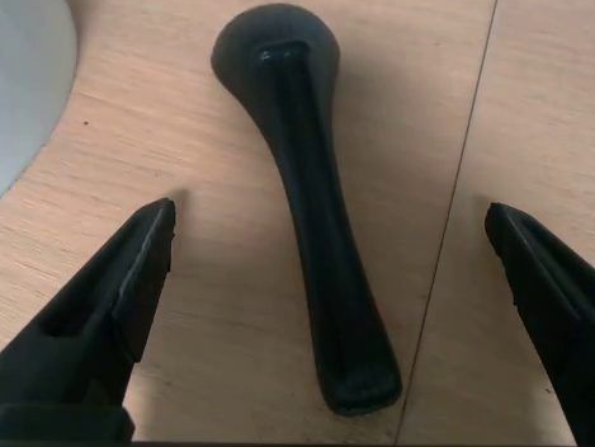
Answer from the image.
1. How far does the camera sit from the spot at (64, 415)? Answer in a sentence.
The depth of the spot at (64, 415) is 0.061m.
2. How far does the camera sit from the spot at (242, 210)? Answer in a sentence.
The depth of the spot at (242, 210) is 0.146m.
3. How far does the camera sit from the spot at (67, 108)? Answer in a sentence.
The depth of the spot at (67, 108) is 0.160m.
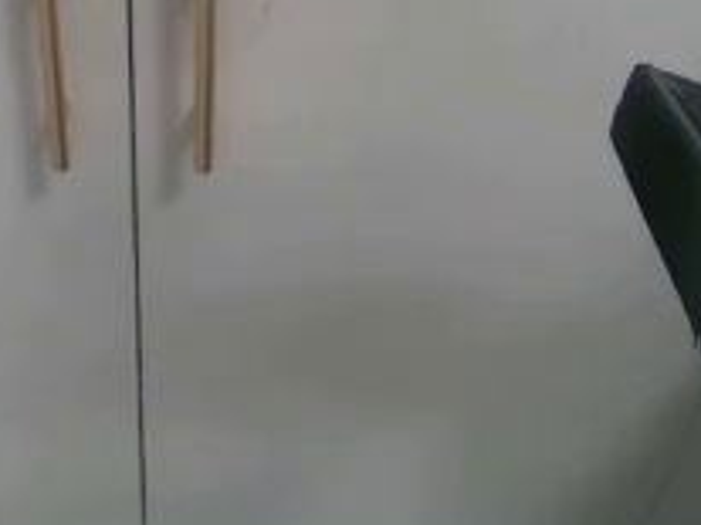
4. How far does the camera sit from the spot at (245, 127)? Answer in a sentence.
The depth of the spot at (245, 127) is 0.651m.
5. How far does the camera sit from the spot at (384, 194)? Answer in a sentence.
The depth of the spot at (384, 194) is 0.704m.
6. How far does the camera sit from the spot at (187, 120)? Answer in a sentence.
The depth of the spot at (187, 120) is 0.643m.
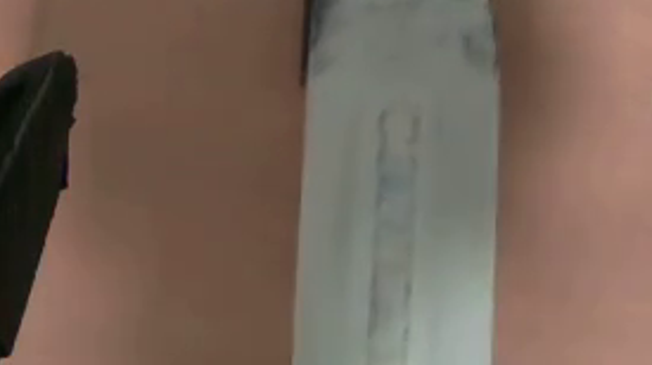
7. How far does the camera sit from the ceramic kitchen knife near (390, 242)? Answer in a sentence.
The depth of the ceramic kitchen knife near (390, 242) is 0.159m.
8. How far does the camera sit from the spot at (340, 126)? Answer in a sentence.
The depth of the spot at (340, 126) is 0.164m.
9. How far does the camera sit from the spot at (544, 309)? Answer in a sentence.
The depth of the spot at (544, 309) is 0.175m.
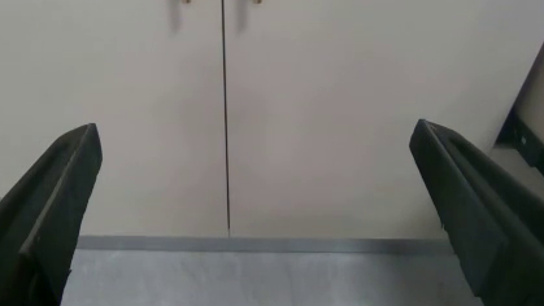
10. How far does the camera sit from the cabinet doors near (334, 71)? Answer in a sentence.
The depth of the cabinet doors near (334, 71) is 0.594m.
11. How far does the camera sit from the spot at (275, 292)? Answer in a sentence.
The depth of the spot at (275, 292) is 0.875m.
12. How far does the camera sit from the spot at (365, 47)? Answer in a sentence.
The depth of the spot at (365, 47) is 0.571m.
